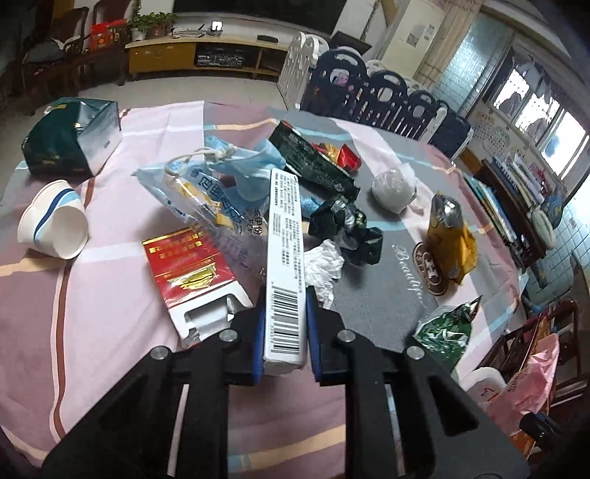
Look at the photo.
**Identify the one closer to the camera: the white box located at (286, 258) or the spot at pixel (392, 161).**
The white box located at (286, 258).

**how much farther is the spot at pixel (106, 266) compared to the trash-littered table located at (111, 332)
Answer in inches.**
About 1.1 inches.

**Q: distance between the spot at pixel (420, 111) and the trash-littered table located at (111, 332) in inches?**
About 80.9 inches.

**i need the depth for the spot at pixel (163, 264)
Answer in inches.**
About 5.8 inches.

